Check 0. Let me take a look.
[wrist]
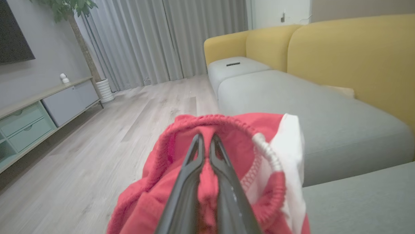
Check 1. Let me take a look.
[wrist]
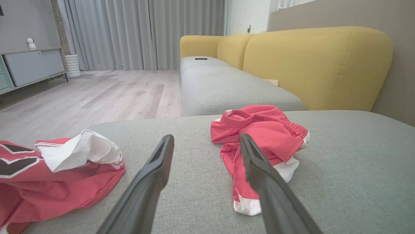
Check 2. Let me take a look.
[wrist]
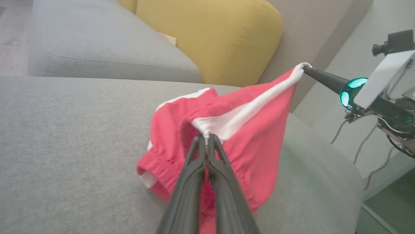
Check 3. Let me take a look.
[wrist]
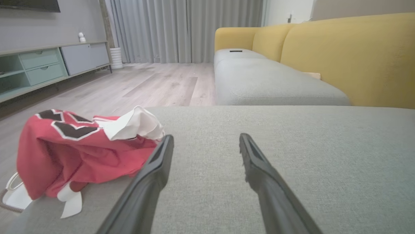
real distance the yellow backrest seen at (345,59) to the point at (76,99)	226 cm.
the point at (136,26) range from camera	354 cm.
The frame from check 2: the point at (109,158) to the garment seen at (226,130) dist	14 cm.
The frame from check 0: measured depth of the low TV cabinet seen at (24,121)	139 cm.
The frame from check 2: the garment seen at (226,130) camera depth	13 cm.
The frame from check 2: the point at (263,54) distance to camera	79 cm.
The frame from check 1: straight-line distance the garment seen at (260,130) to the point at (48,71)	291 cm.
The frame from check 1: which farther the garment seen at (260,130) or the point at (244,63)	The point at (244,63).
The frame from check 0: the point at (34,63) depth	196 cm.
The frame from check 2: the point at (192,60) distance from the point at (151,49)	27 cm.
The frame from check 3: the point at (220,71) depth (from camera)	131 cm.
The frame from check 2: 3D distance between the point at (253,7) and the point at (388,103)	61 cm.
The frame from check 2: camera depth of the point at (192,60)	86 cm.
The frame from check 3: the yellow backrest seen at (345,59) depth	84 cm.
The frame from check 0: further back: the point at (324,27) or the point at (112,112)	The point at (112,112).
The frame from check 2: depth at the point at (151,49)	63 cm.
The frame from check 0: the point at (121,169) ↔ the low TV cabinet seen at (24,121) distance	109 cm.
